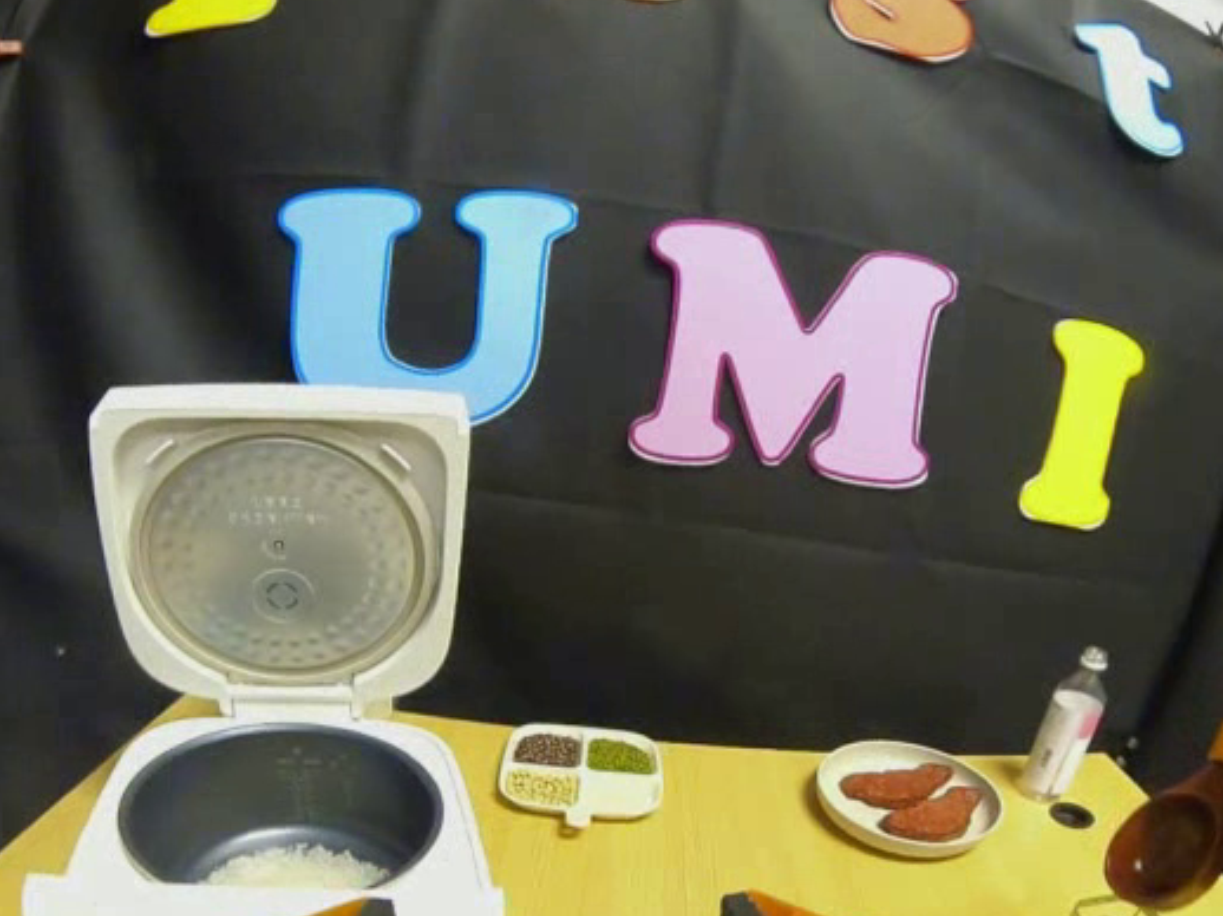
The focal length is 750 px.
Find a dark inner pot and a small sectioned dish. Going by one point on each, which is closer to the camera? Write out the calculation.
Dark inner pot: pixel (272, 787), depth ~ 50.1 cm
Small sectioned dish: pixel (577, 768), depth ~ 72.0 cm
Comparison: 50.1 < 72.0
Closer to the camera: dark inner pot
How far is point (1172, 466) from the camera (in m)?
0.778
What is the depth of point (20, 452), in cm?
76.1
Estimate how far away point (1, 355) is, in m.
0.723
